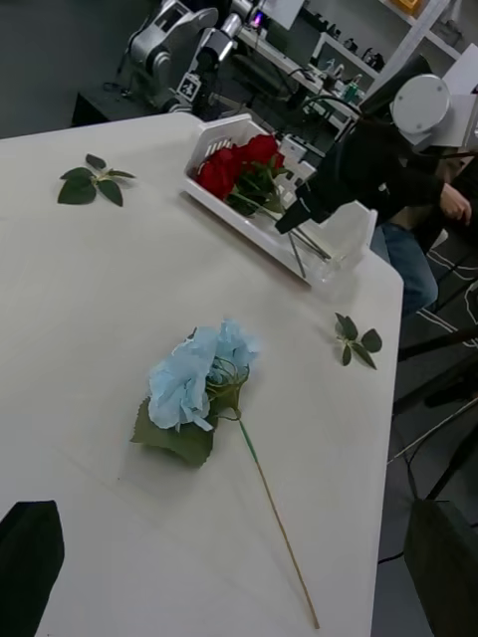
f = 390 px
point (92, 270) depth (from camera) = 20 in
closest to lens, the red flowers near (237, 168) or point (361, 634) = point (361, 634)
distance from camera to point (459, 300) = 140 in
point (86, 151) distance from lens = 26 in
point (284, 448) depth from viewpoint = 18 in
